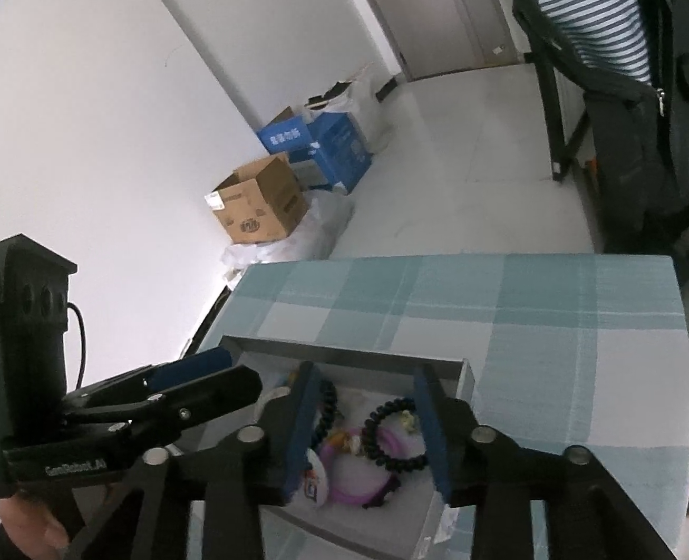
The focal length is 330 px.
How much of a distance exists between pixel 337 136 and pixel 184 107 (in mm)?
595

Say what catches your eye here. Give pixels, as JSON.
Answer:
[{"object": "black bead bracelet", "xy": [396, 436]}, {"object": "pink ring", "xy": [353, 494]}]

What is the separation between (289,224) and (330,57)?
120.0 cm

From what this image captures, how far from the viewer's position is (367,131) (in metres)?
1.33

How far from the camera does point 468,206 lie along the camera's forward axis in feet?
2.99

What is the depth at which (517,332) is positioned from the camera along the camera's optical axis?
0.19 metres

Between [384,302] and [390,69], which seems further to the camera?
[390,69]

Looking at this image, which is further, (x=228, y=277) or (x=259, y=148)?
(x=259, y=148)

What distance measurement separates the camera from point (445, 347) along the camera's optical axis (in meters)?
0.21

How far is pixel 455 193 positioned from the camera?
0.98m

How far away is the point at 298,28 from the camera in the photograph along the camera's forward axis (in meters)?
1.31

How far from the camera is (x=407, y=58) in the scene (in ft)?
6.27

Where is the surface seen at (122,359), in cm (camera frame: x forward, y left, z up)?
(85.2, 72.6, -24.9)

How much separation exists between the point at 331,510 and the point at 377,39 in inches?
98.08

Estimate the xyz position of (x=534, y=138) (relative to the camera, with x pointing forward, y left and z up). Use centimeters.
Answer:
(98.0, -69.7, 53.7)

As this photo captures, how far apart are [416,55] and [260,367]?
7.823 ft

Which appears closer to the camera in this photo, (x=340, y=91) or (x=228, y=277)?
(x=228, y=277)

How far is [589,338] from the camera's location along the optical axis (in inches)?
6.19
